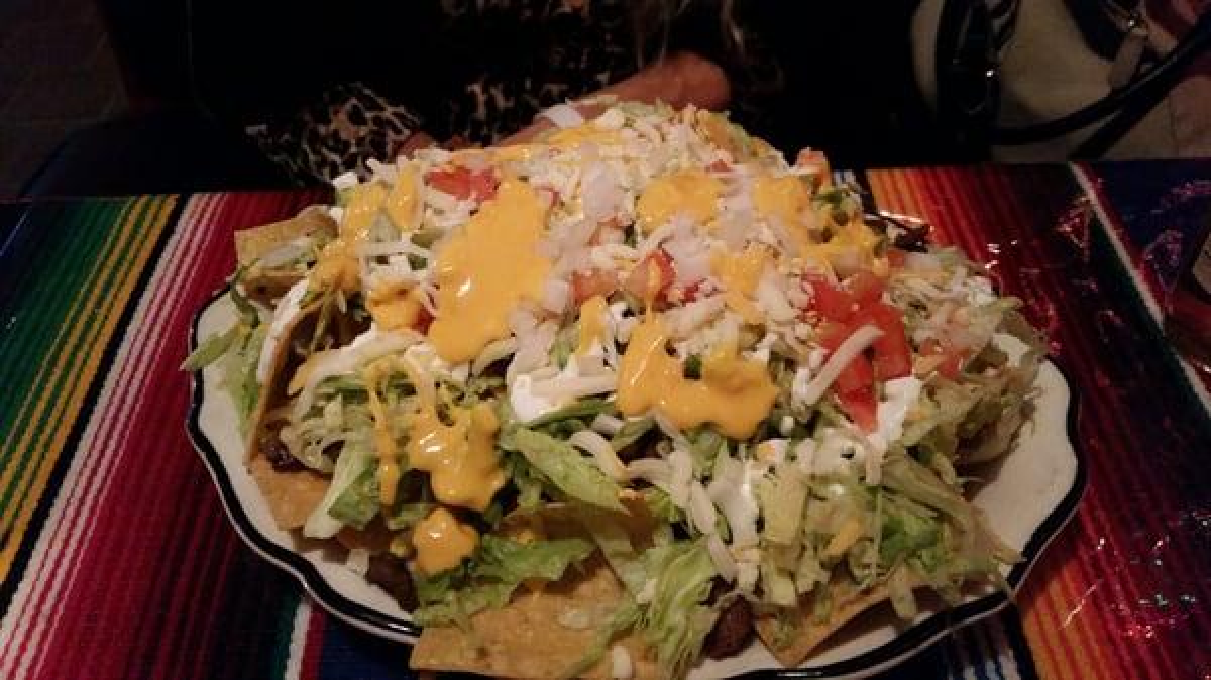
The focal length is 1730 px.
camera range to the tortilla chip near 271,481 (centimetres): 59
